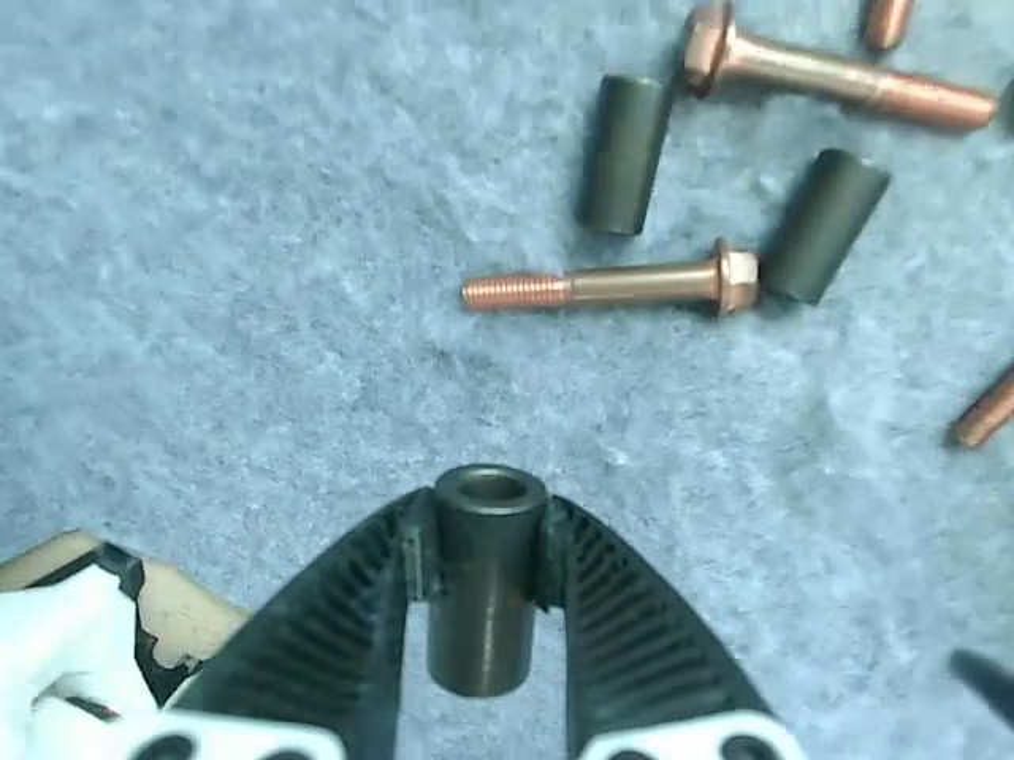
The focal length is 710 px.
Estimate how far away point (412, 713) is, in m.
0.234
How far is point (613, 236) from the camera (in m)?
0.187
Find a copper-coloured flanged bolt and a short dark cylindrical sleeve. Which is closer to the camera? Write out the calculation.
Copper-coloured flanged bolt: pixel (609, 285), depth ≈ 18.3 cm
Short dark cylindrical sleeve: pixel (484, 618), depth ≈ 11.7 cm
Compare the depths: 11.7 < 18.3
Closer: short dark cylindrical sleeve
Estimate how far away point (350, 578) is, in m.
0.102
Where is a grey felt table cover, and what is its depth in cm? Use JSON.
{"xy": [206, 238], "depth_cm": 19.5}
